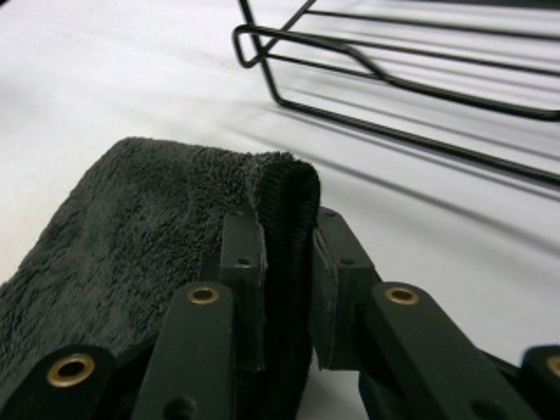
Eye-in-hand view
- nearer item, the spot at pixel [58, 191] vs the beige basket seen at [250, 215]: no beige basket in view
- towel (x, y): [140, 254]
